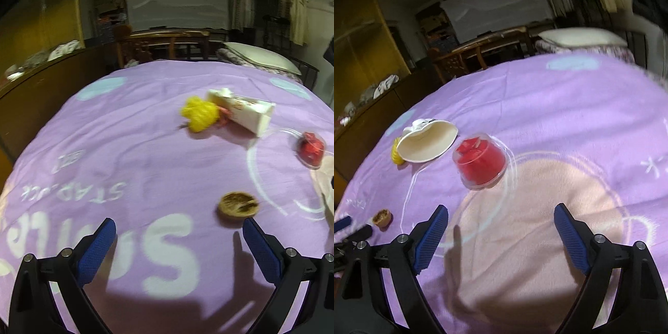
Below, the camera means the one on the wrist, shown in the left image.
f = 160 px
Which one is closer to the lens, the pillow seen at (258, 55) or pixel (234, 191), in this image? pixel (234, 191)
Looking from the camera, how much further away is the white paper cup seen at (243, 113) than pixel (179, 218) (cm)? around 2.5 centimetres
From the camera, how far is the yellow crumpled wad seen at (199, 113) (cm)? around 17.8 centimetres
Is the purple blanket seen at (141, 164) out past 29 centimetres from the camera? no
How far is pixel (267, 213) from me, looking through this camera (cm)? around 12.1 centimetres
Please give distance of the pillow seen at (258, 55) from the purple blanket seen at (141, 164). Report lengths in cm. around 133.5 centimetres
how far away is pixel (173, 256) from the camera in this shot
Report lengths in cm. around 11.0 centimetres
